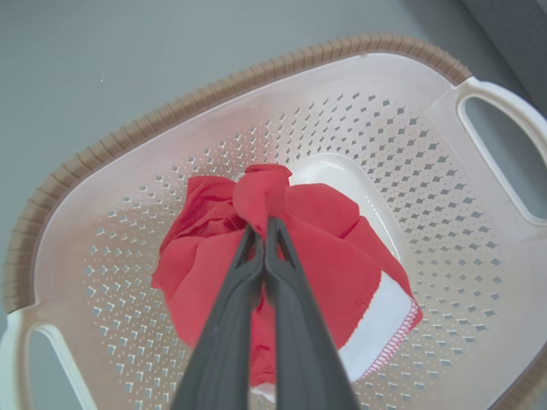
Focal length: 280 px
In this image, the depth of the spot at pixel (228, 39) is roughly 12.0 in.
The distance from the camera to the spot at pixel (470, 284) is 8.1 in.
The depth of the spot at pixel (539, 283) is 6.5 in.
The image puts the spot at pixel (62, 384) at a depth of 8.7 in.
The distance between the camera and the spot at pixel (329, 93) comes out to 8.4 in.
